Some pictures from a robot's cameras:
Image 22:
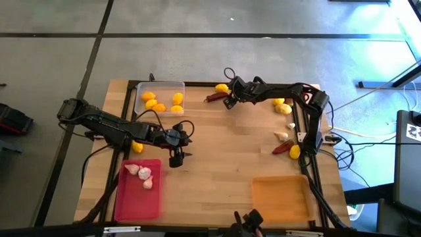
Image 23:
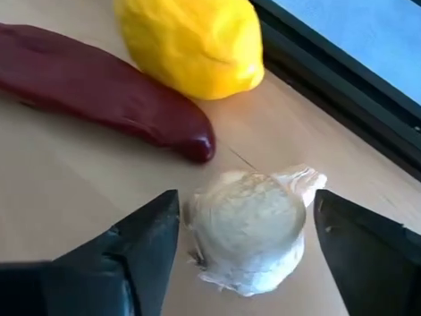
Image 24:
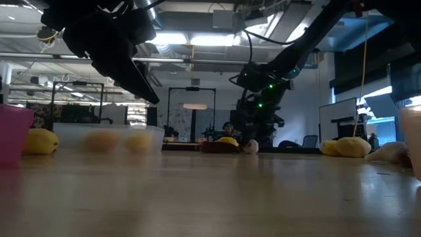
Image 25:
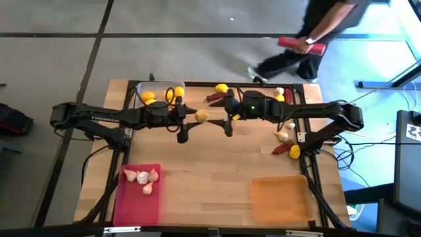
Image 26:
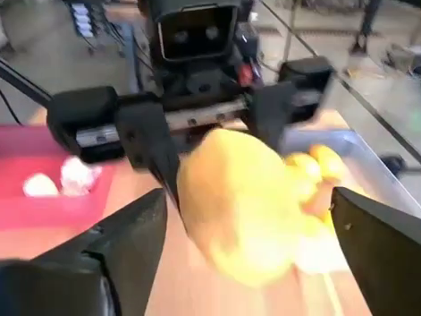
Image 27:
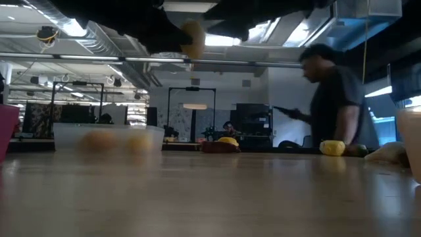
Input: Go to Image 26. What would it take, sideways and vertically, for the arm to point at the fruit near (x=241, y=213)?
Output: left 0.2 centimetres / down 0.6 centimetres
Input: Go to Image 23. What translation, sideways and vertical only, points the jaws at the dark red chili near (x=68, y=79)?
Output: left 6.8 centimetres / up 4.3 centimetres
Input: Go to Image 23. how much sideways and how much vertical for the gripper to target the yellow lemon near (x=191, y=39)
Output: left 2.0 centimetres / up 5.8 centimetres
